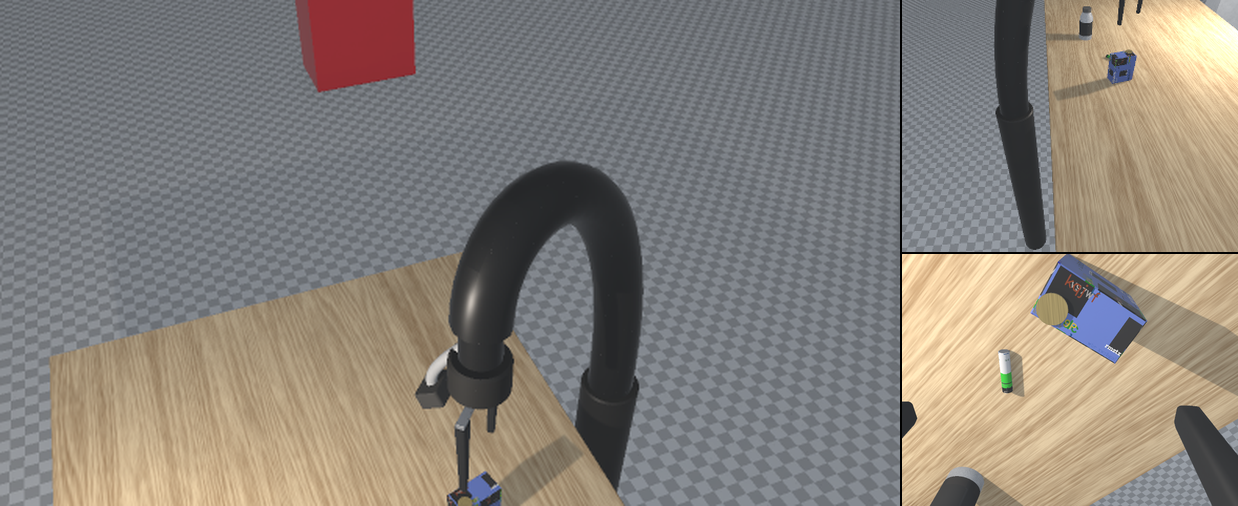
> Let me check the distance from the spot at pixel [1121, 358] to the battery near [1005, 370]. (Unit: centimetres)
Measured in 3D, the distance from the spot at pixel [1121, 358] to the battery near [1005, 370] is 11.2 cm.
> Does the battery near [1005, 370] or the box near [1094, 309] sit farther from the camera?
Checking the battery near [1005, 370] against the box near [1094, 309], the farther from the camera turns out to be the battery.
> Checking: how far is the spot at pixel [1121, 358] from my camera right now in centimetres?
The depth of the spot at pixel [1121, 358] is 26.2 cm.
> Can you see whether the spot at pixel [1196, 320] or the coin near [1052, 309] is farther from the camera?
Between the coin near [1052, 309] and the spot at pixel [1196, 320], the one that lies farther from the camera is the spot at pixel [1196, 320].
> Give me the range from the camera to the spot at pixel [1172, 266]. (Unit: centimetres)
In this image, the depth of the spot at pixel [1172, 266] is roughly 22.0 cm.
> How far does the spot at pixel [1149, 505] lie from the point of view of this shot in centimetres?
From where the picture was taken, the spot at pixel [1149, 505] is about 137.8 cm away.
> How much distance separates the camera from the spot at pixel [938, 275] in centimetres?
The camera sees the spot at pixel [938, 275] at a depth of 23.7 cm.
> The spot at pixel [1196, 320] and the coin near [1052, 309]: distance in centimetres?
A string stretched from the spot at pixel [1196, 320] to the coin near [1052, 309] would measure 14.6 cm.
